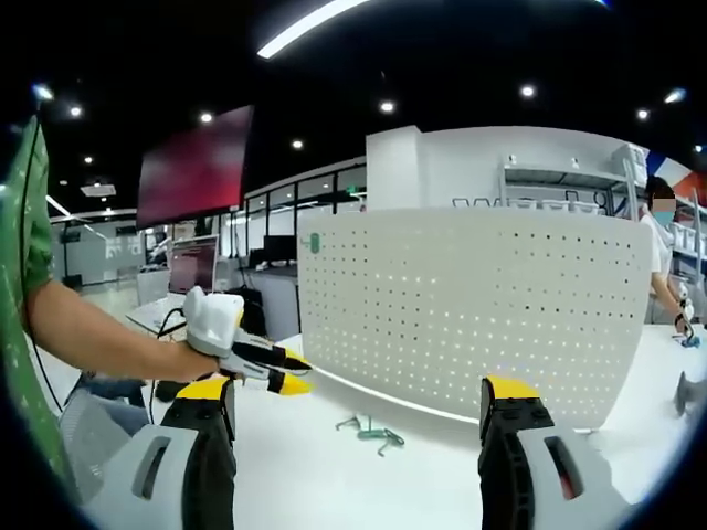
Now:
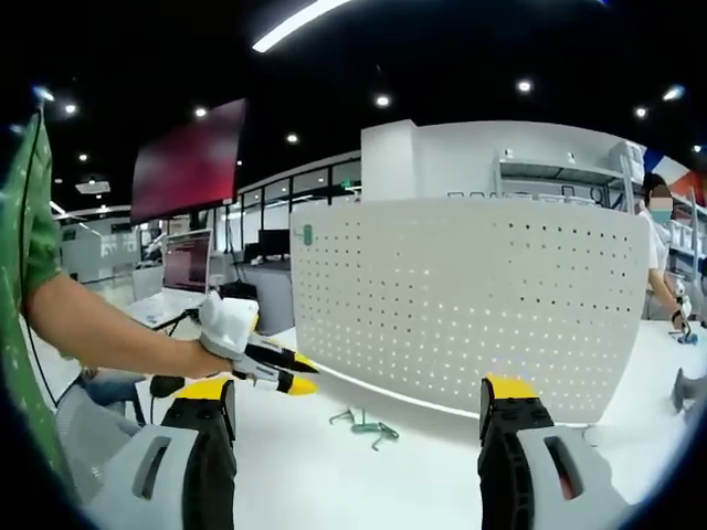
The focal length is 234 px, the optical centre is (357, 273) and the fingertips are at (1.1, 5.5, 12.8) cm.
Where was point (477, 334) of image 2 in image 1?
[482, 341]
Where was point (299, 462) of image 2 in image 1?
[305, 467]
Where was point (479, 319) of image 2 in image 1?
[485, 327]
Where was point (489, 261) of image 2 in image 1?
[494, 269]
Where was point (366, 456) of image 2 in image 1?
[371, 462]
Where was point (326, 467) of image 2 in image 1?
[332, 473]
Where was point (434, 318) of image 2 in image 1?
[440, 326]
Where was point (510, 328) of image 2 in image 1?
[515, 335]
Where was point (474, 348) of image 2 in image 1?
[479, 355]
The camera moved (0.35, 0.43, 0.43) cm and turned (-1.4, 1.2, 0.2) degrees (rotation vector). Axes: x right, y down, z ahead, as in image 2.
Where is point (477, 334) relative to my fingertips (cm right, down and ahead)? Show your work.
Same point in image 1: (482, 341)
Lens distortion: too large to triangulate
Depth by eye ≈ 31.7 cm
Right of the camera ≈ 18.5 cm
Down from the camera ≈ 9.4 cm
From the fingertips = (right, down, depth) − fingertips = (18.5, 9.4, 31.7) − (1.1, 5.5, 12.8) = (17.4, 3.9, 18.9) cm
Between the fingers? no
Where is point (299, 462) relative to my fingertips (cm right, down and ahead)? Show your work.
Same point in image 1: (305, 467)
Lens distortion: too large to triangulate
Depth by eye ≈ 25.0 cm
Right of the camera ≈ -8.4 cm
Down from the camera ≈ 27.6 cm
From the fingertips = (right, down, depth) − fingertips = (-8.4, 27.6, 25.0) − (1.1, 5.5, 12.8) = (-9.5, 22.1, 12.2) cm
Between the fingers? no
